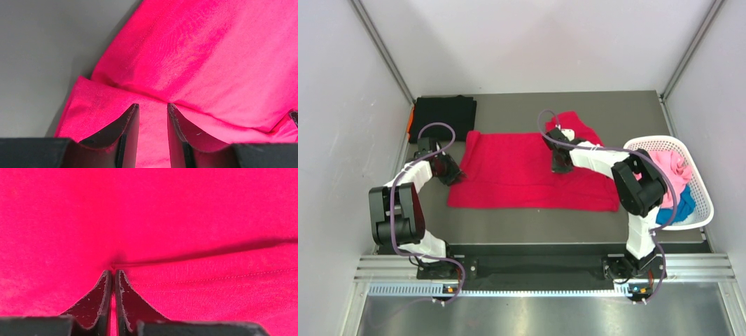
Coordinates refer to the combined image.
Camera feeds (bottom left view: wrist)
> Give the horizontal offset in the image from the fingertips to the red cloth located at (108, 175).
I'd say 0.3 centimeters left.
> From the tips of the fingers, how far forward along the approach axis is the red cloth located at (108, 175)?
The red cloth located at (108, 175): 3.4 centimeters.
